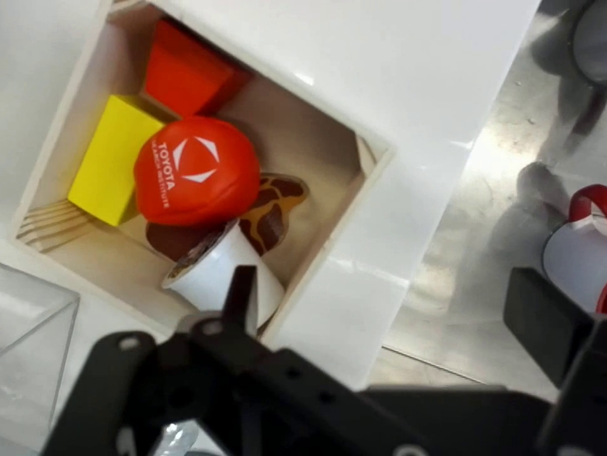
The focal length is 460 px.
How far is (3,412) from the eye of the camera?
0.321 m

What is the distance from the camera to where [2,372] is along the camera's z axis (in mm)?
312

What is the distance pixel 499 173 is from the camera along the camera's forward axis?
410mm

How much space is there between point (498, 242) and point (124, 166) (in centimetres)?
32.9

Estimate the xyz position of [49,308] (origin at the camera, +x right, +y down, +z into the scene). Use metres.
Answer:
(-0.154, 0.049, 0.276)

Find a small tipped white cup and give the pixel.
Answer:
(226,272)

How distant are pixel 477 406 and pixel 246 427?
1.84 inches

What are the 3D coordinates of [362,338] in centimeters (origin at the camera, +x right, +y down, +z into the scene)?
(3.5, 6.6, 27.7)

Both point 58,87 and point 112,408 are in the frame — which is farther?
point 58,87

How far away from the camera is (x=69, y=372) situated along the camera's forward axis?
1.010 feet

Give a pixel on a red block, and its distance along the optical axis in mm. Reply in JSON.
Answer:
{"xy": [192, 69], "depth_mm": 233}

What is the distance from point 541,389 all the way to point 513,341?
2.39 inches

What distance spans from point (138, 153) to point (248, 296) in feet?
0.457

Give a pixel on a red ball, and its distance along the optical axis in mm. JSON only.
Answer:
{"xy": [194, 170], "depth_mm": 218}

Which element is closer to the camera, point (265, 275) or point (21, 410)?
point (265, 275)

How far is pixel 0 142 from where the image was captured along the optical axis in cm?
26.4

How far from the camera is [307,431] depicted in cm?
7.9

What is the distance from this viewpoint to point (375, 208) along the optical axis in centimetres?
25.3

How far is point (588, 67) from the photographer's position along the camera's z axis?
1.218 ft

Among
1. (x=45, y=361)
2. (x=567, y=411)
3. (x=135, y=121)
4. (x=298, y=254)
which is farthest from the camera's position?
(x=45, y=361)

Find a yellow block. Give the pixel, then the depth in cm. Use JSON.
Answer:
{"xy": [113, 159], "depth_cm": 24.3}
